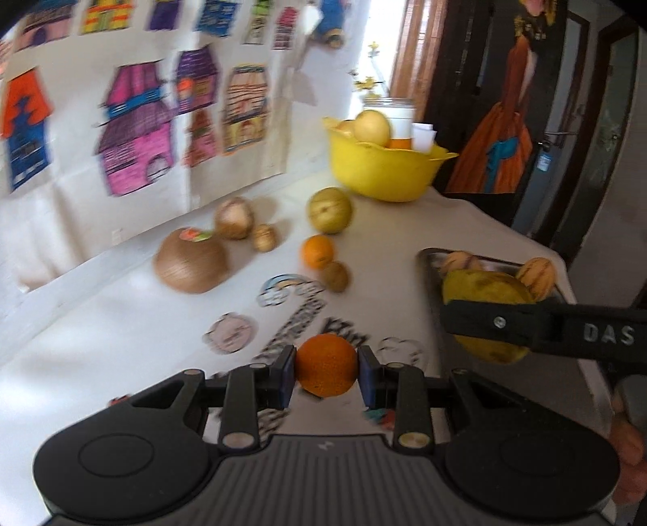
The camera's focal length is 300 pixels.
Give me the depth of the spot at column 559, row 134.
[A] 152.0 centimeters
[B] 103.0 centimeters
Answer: A
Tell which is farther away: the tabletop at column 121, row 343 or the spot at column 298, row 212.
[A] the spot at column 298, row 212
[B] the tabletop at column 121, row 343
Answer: A
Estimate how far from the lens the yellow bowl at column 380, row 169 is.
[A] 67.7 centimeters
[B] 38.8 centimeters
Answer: B
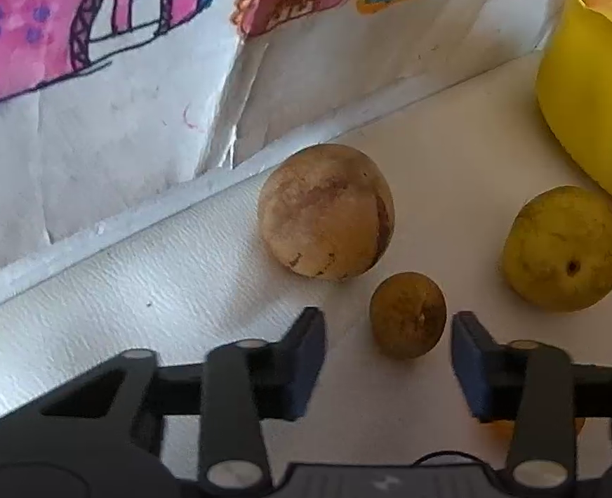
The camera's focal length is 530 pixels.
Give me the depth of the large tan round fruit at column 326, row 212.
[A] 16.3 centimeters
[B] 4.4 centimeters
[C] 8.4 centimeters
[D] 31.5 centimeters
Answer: A
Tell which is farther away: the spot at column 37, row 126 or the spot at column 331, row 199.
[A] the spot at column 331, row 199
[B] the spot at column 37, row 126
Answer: A
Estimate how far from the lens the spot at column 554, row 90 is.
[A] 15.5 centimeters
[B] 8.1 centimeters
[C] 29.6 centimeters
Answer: C
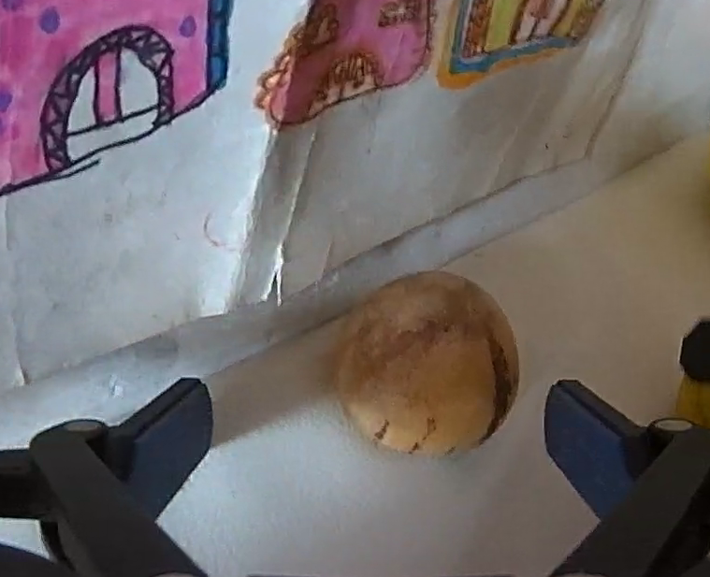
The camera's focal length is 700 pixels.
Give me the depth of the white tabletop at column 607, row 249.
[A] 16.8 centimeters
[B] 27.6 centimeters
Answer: B
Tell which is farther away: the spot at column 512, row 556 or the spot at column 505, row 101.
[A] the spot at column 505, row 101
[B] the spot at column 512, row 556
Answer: A
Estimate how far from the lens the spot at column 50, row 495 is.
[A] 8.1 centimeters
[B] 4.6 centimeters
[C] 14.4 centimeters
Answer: A
